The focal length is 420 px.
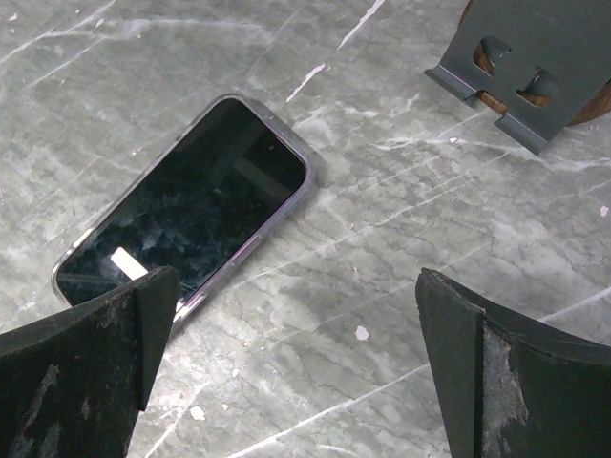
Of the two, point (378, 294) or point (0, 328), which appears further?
point (0, 328)

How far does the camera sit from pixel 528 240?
7.87 inches

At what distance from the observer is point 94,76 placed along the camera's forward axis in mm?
262

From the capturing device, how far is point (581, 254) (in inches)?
7.66

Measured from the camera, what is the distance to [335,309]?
211mm

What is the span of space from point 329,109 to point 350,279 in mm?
94

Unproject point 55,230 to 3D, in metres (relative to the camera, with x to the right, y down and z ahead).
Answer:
(-0.149, 0.001, 0.248)

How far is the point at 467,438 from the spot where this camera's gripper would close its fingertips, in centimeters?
7.3

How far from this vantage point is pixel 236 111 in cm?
22.7

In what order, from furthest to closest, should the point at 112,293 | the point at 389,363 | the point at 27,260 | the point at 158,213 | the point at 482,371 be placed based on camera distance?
the point at 27,260, the point at 158,213, the point at 389,363, the point at 112,293, the point at 482,371

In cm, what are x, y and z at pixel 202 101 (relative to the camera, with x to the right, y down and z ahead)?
(-6.1, -7.5, 24.5)

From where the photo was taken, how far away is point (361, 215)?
21.7cm

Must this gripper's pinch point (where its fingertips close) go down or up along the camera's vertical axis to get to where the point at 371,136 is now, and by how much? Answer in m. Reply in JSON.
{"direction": "up", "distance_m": 0.068}

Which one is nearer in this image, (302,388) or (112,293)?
(112,293)

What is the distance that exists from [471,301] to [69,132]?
256mm

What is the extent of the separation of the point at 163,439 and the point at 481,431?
0.179m

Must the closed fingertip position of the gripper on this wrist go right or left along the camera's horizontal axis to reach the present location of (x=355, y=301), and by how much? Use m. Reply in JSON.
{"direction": "right", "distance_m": 0.029}

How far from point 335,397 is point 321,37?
0.645ft

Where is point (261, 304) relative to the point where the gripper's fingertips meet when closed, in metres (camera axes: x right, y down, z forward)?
(-0.020, 0.022, 0.069)

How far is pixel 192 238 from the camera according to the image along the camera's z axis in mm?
220

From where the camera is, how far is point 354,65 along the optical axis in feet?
0.760

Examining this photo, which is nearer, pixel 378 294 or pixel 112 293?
pixel 112 293

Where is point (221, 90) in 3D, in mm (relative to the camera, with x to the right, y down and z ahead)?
(-50, -82, 244)

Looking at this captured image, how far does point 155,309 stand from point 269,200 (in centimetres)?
9.8

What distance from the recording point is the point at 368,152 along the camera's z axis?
22.2 centimetres

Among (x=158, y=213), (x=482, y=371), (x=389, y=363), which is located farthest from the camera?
(x=158, y=213)

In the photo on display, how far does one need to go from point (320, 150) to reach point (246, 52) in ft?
0.255
